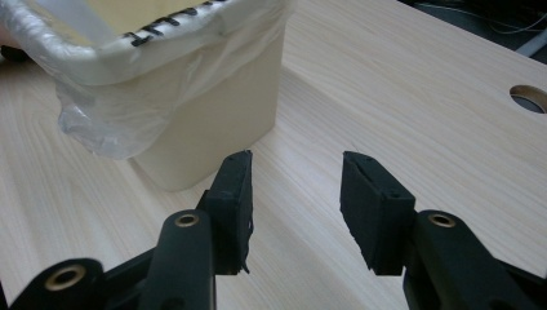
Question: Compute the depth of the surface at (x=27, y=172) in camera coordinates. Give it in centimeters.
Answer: Approximately 26.0 cm.

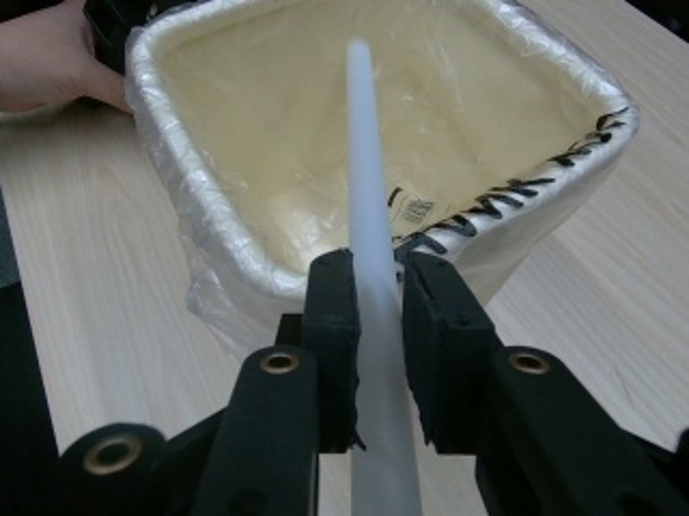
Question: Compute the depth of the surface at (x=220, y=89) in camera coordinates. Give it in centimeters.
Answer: Approximately 23.4 cm.

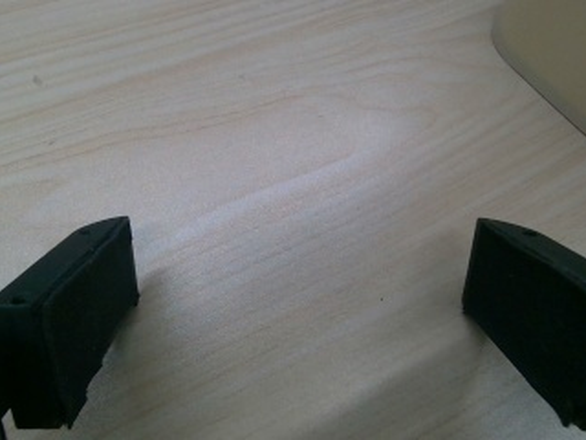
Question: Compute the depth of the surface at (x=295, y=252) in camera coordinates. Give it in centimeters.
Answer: Approximately 14.4 cm.

